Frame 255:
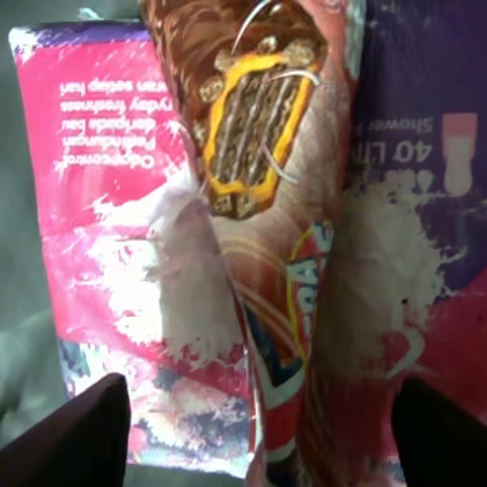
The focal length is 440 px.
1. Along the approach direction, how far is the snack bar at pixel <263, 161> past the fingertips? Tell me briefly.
Something like 7 millimetres.
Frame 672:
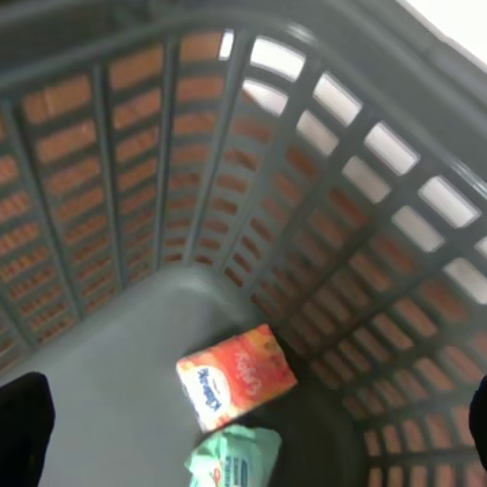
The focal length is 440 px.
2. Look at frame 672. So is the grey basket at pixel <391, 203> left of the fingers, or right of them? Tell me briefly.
Right, judging by the image.
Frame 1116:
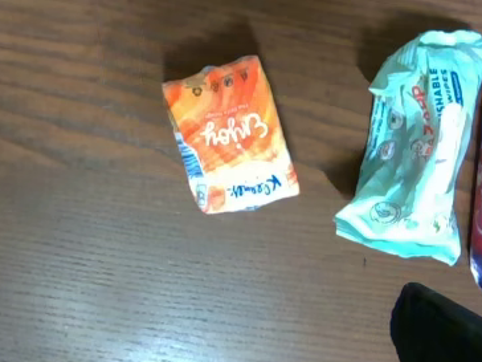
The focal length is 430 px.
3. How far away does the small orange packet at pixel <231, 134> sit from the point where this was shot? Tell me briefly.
Roughly 207 millimetres from the viewpoint.
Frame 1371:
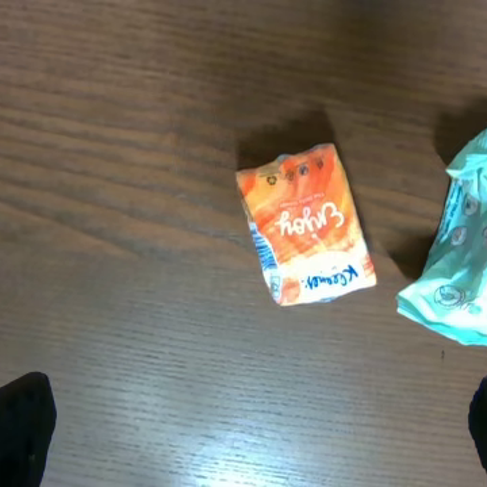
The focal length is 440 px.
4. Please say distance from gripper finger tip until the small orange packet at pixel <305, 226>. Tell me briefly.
Estimated at 123 millimetres.
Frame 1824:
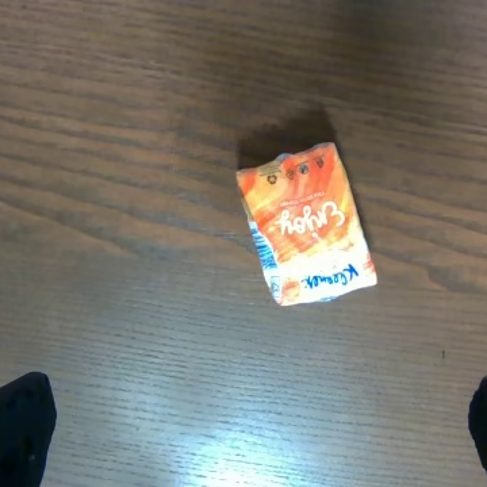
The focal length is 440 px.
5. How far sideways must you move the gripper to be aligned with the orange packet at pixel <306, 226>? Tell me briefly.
Roughly 22 millimetres right for the orange packet at pixel <306, 226>.
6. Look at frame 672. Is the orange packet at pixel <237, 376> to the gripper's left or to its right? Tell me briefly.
Should be left.
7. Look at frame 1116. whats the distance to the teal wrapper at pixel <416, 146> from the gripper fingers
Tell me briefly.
About 164 millimetres straight-line.
